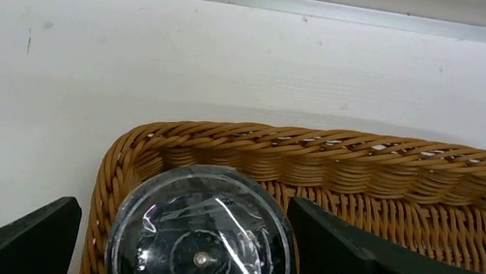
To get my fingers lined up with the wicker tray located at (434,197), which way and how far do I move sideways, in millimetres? right 167
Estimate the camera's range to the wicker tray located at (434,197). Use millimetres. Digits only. 251
